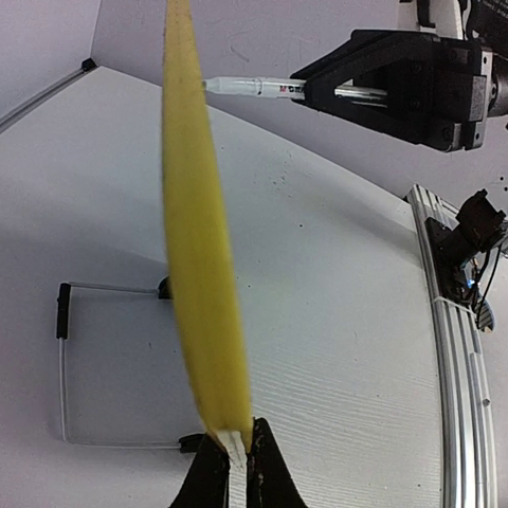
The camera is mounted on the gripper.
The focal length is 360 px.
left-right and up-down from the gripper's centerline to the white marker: right by 0.5 centimetres, up by 8.7 centimetres
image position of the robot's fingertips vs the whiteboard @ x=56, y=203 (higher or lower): lower
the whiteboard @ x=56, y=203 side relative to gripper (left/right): left
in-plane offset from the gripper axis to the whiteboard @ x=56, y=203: left by 22.0 centimetres, down by 3.2 centimetres
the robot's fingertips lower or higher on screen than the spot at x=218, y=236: lower
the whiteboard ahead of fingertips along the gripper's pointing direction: 30.8 centimetres
